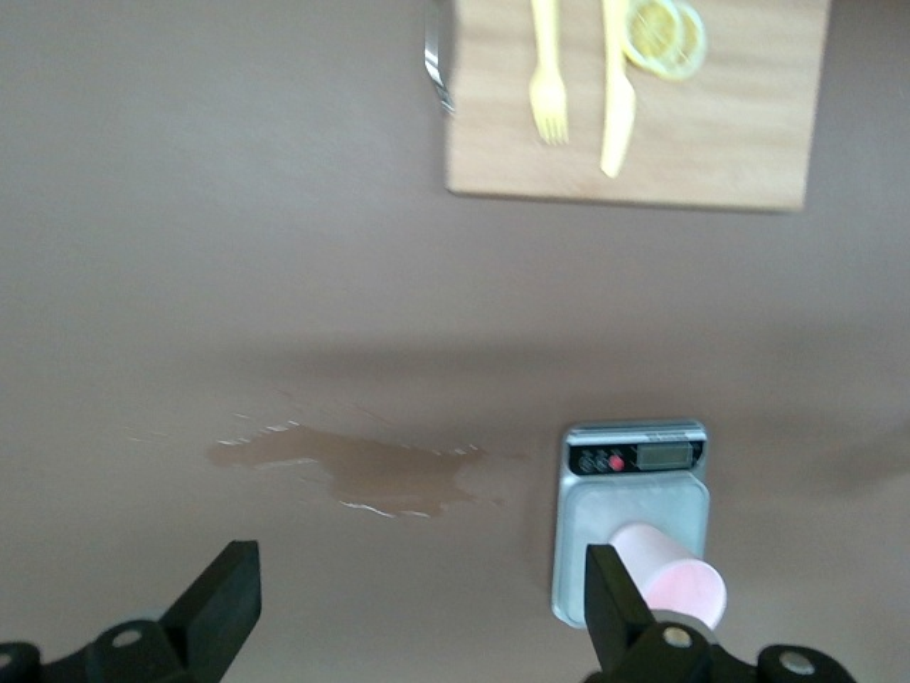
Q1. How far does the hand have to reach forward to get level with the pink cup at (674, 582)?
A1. 0.256 metres

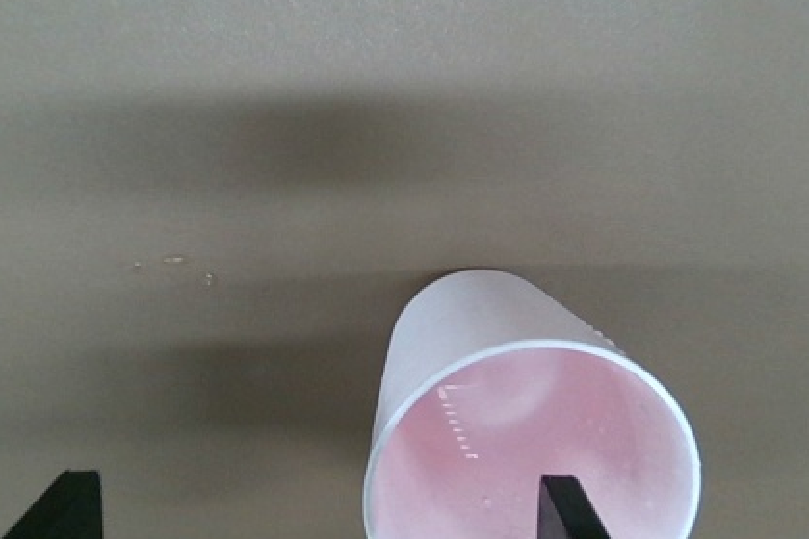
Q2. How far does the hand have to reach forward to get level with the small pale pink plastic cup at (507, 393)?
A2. 0.076 metres

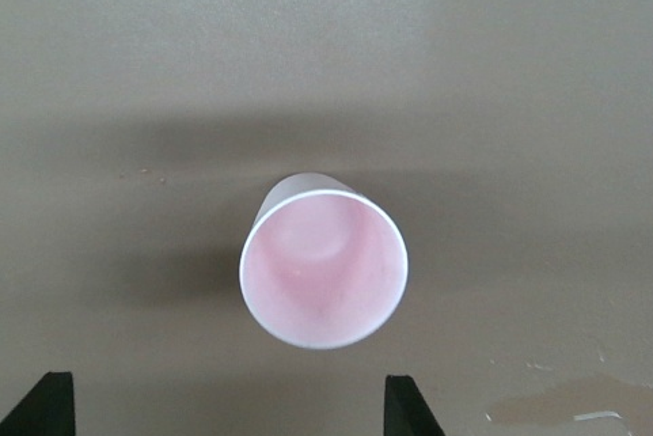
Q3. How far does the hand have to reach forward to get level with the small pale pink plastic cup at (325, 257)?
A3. 0.154 metres

